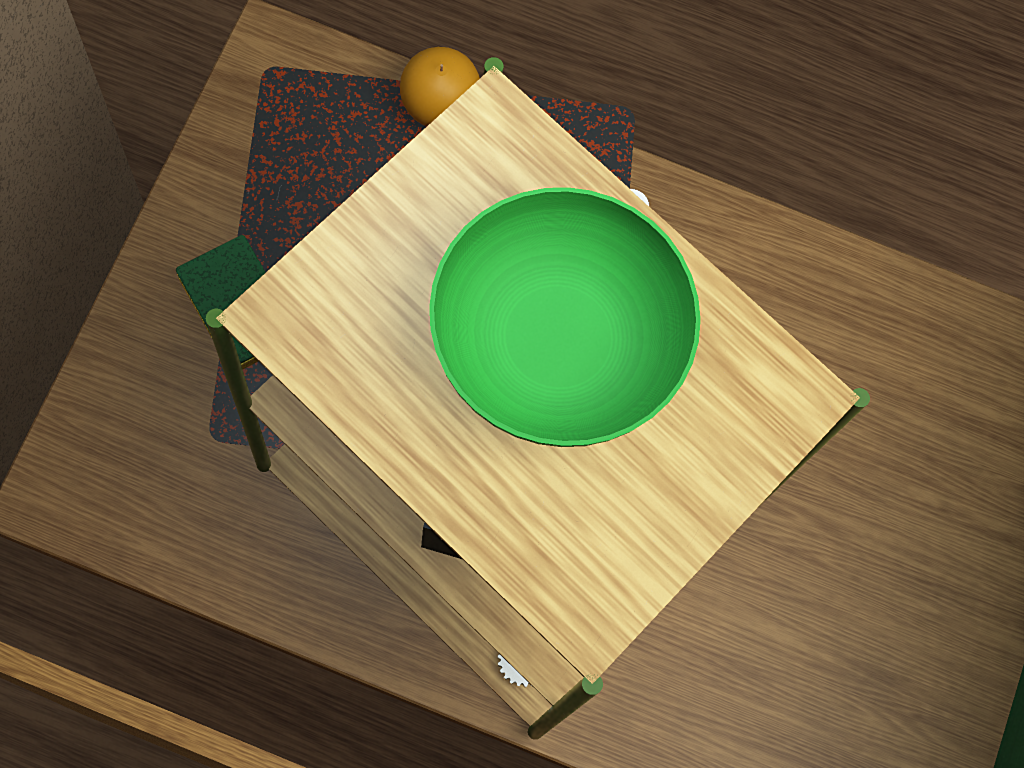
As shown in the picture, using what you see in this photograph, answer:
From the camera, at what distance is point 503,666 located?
55.57 inches

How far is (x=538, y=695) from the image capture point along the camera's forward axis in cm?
141.7

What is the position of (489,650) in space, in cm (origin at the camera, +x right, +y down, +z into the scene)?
(-2.0, 23.7, 142.5)

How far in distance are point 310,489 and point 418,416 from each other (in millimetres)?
427

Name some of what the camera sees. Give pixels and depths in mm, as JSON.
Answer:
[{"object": "bowl", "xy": [564, 317], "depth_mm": 1074}]

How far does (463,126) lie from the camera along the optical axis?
1.11 meters

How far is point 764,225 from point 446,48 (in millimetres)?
352

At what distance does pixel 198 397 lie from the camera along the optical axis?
1.48 m

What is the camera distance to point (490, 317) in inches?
42.07

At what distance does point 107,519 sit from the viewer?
4.720ft

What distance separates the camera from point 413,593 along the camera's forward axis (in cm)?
143.4

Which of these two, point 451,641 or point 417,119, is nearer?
point 451,641

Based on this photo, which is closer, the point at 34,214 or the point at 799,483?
the point at 799,483

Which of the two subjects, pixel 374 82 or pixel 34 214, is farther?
pixel 34 214

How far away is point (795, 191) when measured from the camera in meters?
2.46

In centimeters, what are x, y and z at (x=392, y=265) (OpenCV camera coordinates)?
(-8.0, -8.0, 108.0)

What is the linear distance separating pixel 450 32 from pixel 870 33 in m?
0.67
